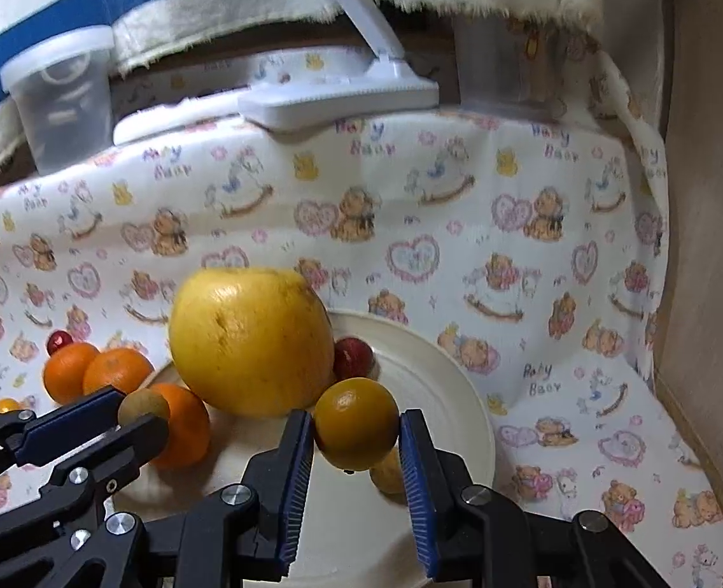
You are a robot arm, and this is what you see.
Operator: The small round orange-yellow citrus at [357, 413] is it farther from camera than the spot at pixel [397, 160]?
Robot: no
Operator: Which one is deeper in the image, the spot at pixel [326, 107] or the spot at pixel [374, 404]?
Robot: the spot at pixel [326, 107]
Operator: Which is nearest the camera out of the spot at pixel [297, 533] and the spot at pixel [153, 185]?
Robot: the spot at pixel [297, 533]
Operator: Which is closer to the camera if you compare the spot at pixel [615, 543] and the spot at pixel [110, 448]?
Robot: the spot at pixel [615, 543]
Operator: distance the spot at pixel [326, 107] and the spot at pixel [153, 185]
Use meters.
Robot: 0.127m
